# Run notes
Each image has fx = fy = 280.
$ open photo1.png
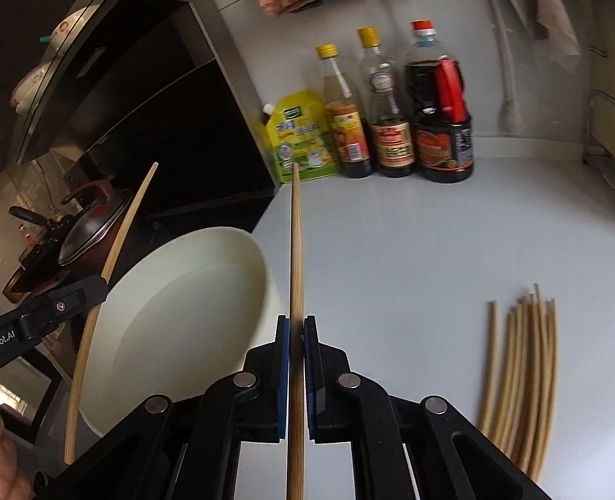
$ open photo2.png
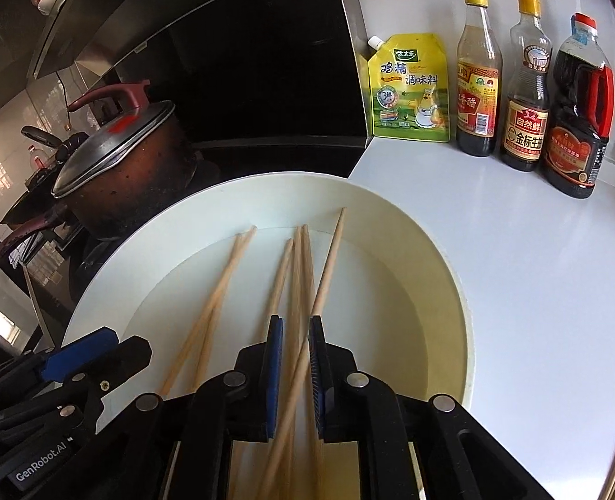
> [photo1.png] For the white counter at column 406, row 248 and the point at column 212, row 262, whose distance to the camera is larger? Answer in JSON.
{"estimate": "point at column 212, row 262"}
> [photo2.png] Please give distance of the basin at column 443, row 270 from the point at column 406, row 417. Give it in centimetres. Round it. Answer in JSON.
{"estimate_cm": 9}
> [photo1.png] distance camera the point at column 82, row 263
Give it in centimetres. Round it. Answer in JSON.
{"estimate_cm": 34}
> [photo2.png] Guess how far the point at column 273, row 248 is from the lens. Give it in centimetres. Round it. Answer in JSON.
{"estimate_cm": 25}
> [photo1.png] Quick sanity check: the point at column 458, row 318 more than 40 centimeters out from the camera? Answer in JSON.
{"estimate": false}
